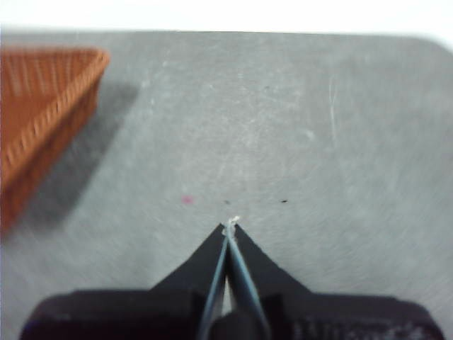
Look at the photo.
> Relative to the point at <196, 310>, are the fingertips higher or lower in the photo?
In the photo, the fingertips appear higher than the point at <196, 310>.
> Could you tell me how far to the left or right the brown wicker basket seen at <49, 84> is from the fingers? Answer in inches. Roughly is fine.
It's 9 in left.
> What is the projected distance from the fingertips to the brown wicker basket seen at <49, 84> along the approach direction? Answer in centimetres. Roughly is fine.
32 cm from the fingertips.
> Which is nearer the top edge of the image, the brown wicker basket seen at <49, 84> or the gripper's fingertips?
The brown wicker basket seen at <49, 84> is closer to the top edge than the gripper's fingertips.
